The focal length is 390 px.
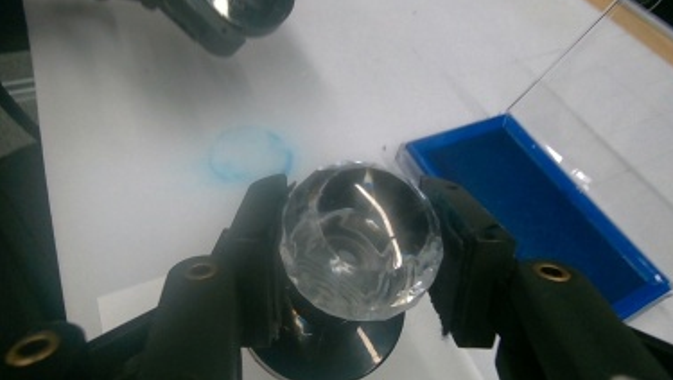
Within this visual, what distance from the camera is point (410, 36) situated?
324mm

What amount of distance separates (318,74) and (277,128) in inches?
2.39

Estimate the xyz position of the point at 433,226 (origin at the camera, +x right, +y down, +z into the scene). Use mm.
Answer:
(21, 8, 88)

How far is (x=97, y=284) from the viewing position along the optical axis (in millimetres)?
172

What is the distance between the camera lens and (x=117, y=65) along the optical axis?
0.828 feet

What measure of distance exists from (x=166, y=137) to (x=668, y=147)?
0.35 m

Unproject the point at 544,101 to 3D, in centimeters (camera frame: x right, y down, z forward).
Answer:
(15.9, -6.8, 30.5)

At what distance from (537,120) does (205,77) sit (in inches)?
9.33

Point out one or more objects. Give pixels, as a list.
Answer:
- clear faceted glass-knobbed stamp [359, 242]

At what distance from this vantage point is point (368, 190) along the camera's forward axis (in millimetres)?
90

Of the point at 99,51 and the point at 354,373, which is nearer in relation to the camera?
the point at 354,373

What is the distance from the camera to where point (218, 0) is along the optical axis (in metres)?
0.19

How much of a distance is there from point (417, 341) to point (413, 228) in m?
0.12

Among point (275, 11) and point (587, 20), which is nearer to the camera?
point (275, 11)

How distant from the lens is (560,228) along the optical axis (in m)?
0.22

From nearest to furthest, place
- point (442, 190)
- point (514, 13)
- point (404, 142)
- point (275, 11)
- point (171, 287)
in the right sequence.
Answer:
point (171, 287) → point (442, 190) → point (275, 11) → point (404, 142) → point (514, 13)

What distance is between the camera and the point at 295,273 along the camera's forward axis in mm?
83

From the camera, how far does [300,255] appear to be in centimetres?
8.4
